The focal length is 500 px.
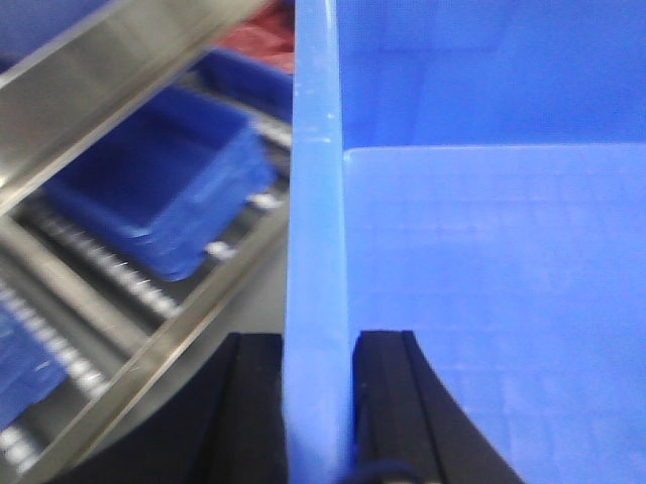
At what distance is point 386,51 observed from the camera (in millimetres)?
287

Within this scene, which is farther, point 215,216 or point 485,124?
point 215,216

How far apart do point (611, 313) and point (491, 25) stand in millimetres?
177

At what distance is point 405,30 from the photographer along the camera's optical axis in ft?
0.900

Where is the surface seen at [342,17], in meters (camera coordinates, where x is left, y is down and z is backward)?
(-0.016, -0.107, -0.265)

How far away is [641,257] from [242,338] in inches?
11.58

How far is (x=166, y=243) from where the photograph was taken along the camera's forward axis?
83.8cm

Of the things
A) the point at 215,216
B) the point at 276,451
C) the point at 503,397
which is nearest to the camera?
the point at 276,451

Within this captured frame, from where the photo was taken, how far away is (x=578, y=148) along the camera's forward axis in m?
0.333

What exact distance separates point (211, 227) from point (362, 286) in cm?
63.7

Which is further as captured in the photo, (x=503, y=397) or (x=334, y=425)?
(x=503, y=397)

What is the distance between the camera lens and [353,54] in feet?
0.938

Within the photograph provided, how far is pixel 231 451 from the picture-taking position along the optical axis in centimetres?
7.6

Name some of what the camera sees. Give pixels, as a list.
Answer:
- rack tub (163, 197)

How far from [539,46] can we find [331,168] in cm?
21.8

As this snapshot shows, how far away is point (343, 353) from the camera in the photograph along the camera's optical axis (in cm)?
10.3

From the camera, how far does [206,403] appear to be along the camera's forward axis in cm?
8.3

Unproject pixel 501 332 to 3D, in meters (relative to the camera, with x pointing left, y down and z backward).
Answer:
(-0.105, 0.062, -0.278)
